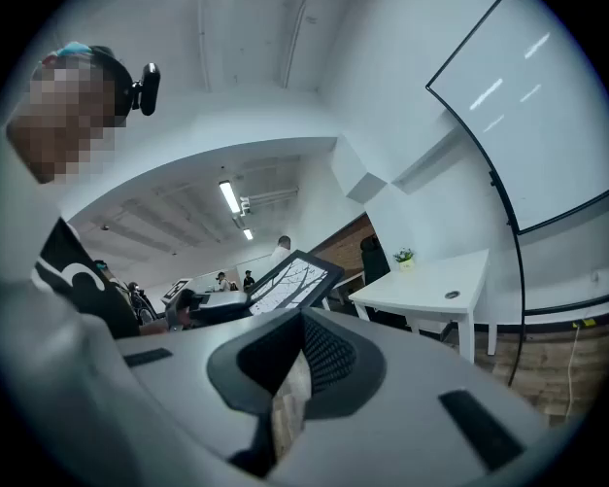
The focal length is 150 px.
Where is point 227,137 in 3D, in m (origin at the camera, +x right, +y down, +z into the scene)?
(-0.624, -0.854, 0.950)

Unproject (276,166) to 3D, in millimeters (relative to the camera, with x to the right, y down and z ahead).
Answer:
(-560, -1516, 2669)

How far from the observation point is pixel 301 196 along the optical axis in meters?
3.130

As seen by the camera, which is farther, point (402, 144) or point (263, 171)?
point (263, 171)

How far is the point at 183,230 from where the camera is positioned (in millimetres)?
3791

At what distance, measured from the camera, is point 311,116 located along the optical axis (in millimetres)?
1217

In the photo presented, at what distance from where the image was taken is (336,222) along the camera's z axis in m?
2.145

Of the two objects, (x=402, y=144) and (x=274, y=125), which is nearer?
(x=402, y=144)

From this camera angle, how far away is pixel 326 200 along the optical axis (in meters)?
2.228

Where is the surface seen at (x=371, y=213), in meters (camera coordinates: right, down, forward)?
(0.667, -0.298, 1.366)

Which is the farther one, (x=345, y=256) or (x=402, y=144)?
(x=345, y=256)

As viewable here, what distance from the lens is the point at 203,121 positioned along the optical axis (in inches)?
36.52

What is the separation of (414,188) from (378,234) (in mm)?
548

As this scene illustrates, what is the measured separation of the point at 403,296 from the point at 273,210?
426.4cm

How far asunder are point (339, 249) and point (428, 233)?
1.649 m

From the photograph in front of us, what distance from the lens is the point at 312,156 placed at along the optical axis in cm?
216.8

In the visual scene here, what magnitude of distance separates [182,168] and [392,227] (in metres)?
1.872

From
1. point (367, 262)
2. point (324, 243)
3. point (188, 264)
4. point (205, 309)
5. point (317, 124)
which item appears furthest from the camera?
point (188, 264)

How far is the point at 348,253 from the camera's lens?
236.1 cm

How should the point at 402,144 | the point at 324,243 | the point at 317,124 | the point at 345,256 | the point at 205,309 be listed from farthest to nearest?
the point at 324,243
the point at 345,256
the point at 317,124
the point at 402,144
the point at 205,309

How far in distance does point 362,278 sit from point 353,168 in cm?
150.0

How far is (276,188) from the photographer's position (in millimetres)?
3357

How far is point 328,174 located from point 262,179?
64.06 inches
